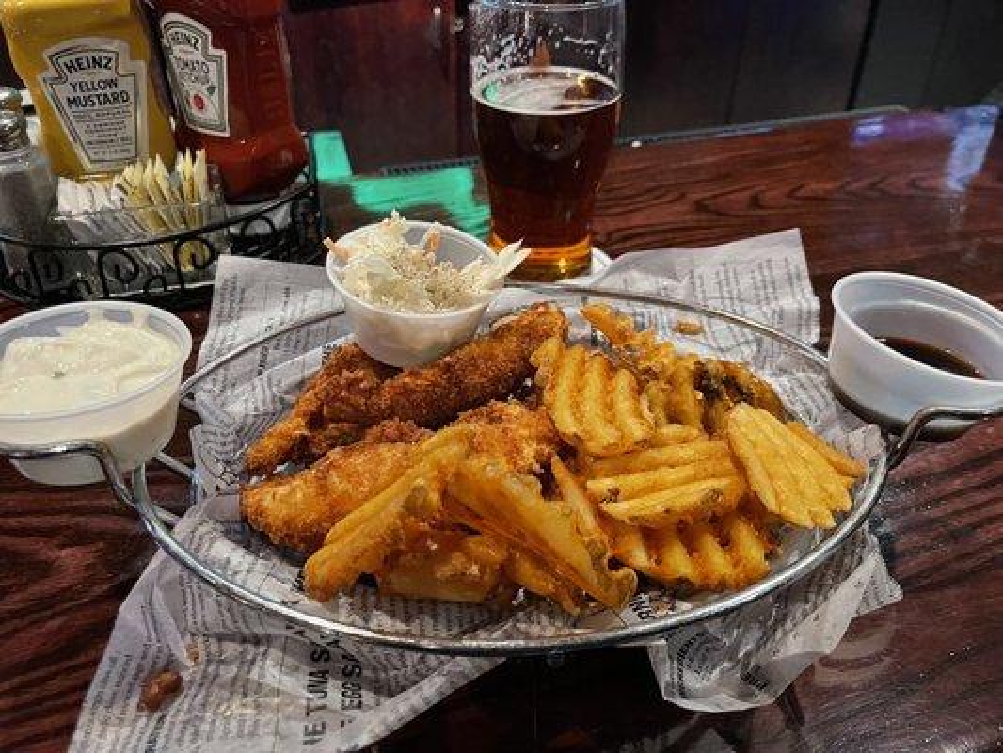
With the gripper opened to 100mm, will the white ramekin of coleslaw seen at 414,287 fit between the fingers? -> Yes.
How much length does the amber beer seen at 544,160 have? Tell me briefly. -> Roughly 108mm.
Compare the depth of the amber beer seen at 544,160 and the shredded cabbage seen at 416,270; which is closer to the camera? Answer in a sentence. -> The shredded cabbage is closer.
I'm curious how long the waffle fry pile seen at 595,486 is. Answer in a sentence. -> I'd put the waffle fry pile seen at 595,486 at 197mm.
